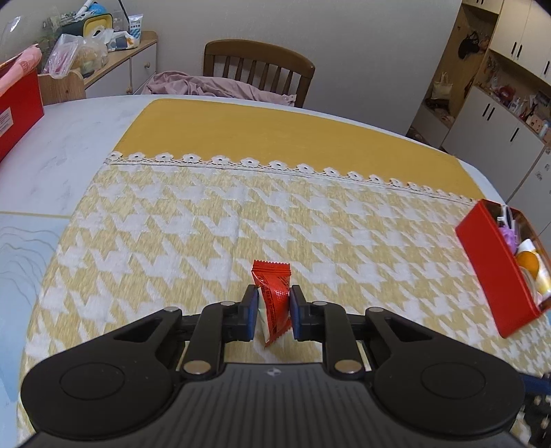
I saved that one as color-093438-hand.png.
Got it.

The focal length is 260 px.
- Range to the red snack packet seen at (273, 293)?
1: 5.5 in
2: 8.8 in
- 1: 5.5 in
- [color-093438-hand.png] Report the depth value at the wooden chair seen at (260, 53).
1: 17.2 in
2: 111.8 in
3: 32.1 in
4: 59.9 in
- 3: 32.1 in
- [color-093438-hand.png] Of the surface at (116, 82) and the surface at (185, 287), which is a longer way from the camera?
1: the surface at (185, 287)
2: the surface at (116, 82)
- 2: the surface at (116, 82)
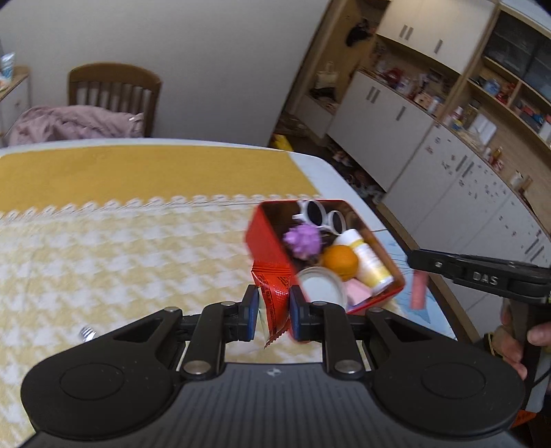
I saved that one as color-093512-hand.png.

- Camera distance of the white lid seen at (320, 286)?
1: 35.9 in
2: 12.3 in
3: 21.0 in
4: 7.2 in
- 2: 12.3 in
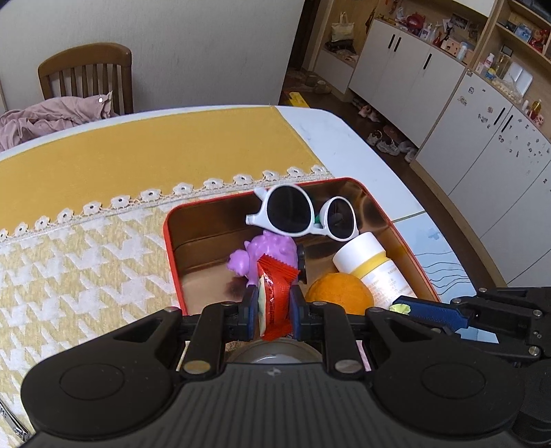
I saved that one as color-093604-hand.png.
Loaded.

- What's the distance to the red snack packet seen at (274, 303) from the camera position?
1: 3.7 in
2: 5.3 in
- 2: 5.3 in
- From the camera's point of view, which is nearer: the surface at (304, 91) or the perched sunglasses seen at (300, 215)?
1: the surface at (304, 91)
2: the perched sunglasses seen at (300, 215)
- 2: the perched sunglasses seen at (300, 215)
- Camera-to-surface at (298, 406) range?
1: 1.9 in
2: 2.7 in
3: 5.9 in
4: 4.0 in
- 1: 1.9 in
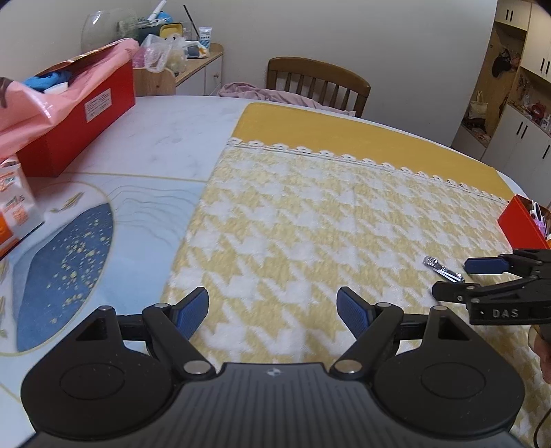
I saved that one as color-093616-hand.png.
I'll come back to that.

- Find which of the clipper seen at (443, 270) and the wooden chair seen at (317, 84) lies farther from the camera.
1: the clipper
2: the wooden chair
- 2: the wooden chair
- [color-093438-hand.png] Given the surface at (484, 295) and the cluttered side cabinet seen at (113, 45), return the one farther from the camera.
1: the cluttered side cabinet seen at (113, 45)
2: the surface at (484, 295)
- 1: the cluttered side cabinet seen at (113, 45)
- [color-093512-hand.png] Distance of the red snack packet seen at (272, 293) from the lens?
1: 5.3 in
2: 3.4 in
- 1: 5.3 in
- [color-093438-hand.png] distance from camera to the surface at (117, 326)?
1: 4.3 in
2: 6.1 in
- 2: 6.1 in
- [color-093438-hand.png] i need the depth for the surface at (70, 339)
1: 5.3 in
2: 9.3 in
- 1: 5.3 in
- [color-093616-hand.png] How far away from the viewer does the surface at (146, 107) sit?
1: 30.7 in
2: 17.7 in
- 2: 17.7 in
